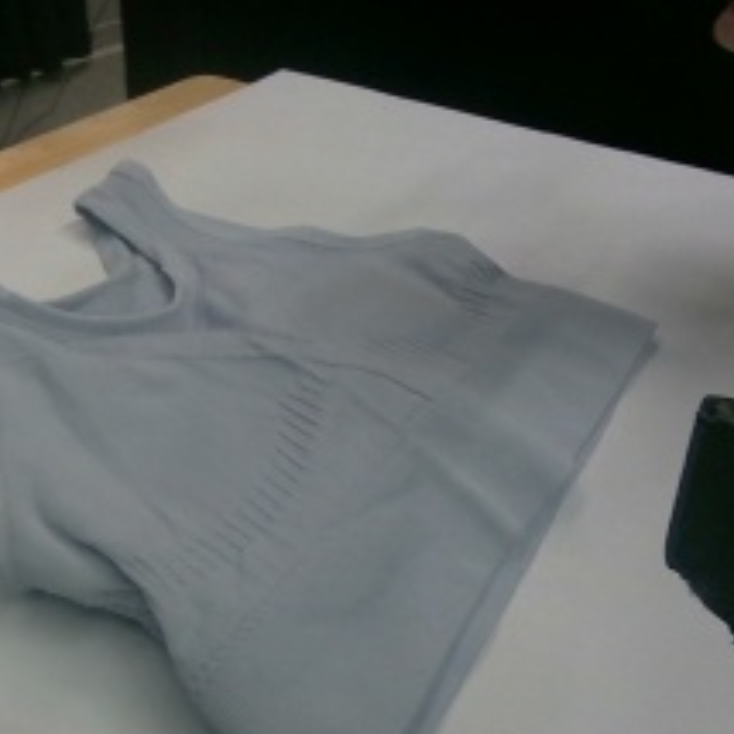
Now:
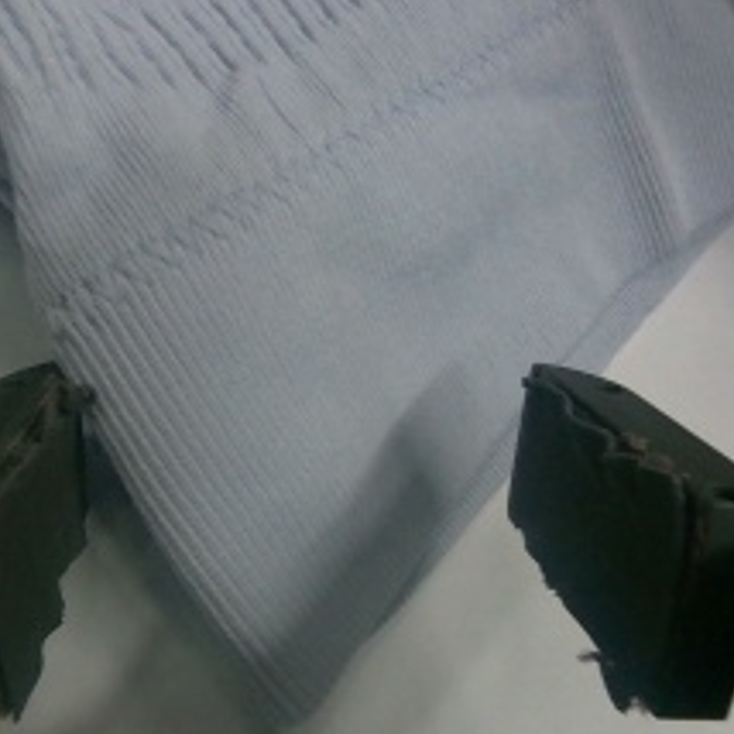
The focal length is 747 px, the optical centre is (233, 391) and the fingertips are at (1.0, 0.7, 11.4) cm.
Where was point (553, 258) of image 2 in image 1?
[440, 572]
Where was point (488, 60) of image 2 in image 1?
[361, 494]
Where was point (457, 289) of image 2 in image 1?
[385, 608]
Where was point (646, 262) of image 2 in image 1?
[503, 553]
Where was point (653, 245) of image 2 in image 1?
[502, 544]
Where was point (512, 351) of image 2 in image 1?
[427, 631]
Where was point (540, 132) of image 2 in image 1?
[404, 514]
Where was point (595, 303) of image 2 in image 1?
[478, 586]
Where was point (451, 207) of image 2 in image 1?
[365, 573]
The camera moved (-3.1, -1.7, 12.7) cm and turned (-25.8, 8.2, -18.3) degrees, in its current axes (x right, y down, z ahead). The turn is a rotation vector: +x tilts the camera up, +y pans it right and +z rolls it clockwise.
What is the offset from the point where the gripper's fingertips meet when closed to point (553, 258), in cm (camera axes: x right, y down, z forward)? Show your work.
In image 1: (440, 572)
Lens distortion: small
Without the rotation = (440, 572) rotated by (25.8, -8.2, 18.3) degrees = (315, 272)
Shift in x = 315 - 553 = -238 px
Pixels from centre = 315 - 233 = 82 px
Depth = (focal length · move right - pixels from centre · move ahead) / shift = (747 · (-3.1) - 82 · 12.7) / (-238) = (-2315.7 - 1041.4) / (-238) = -3357.1 / (-238) = 14.1 cm
Right of the camera = (x - centre x) · depth / focal length = (553 - 233) · 14.1 / 747 = 6.0 cm
Down from the camera = (y - centre y) · depth / focal length = (258 - 391) · 14.1 / 747 = -2.5 cm
From the fingertips = (right, down, depth) - fingertips = (6.0, -2.5, 14.1) - (1.0, 0.7, 11.4) = (5.0, -3.2, 2.7) cm
Between the fingers? no
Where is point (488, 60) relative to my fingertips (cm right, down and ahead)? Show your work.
In image 1: (361, 494)
Lens distortion: small
Without the rotation = (361, 494) rotated by (25.8, -8.2, 18.3) degrees = (271, 175)
Shift in x = 271 - 488 = -217 px
Pixels from centre = 271 - 233 = 38 px
Depth = (focal length · move right - pixels from centre · move ahead) / shift = (747 · (-3.1) - 38 · 12.7) / (-217) = (-2315.7 - 482.6) / (-217) = -2798.3 / (-217) = 12.9 cm
Right of the camera = (x - centre x) · depth / focal length = (488 - 233) · 12.9 / 747 = 4.4 cm
Down from the camera = (y - centre y) · depth / focal length = (60 - 391) · 12.9 / 747 = -5.7 cm
From the fingertips = (right, down, depth) - fingertips = (4.4, -5.7, 12.9) - (1.0, 0.7, 11.4) = (3.4, -6.4, 1.5) cm
Between the fingers? no
